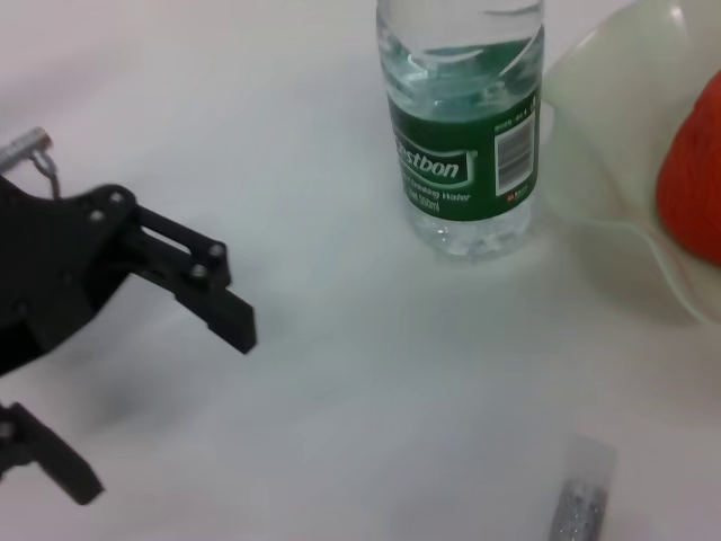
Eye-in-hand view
Ranking the bottle @ (468, 135) and the plate @ (614, 147) by depth, the farther comes out as the plate.
The camera sees the surface at (348, 508) at a depth of 9.6 inches.
The z-distance from the camera to the surface at (667, 19) is 12.5 inches.
